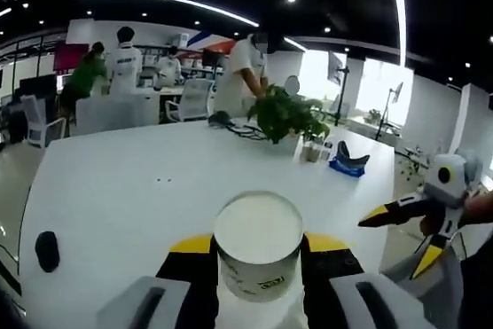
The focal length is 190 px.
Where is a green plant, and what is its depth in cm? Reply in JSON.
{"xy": [281, 113], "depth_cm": 77.6}
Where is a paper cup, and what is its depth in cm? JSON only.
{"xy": [257, 231], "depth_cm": 9.1}
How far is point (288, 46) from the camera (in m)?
5.97
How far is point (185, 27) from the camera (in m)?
4.59
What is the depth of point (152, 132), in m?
0.88
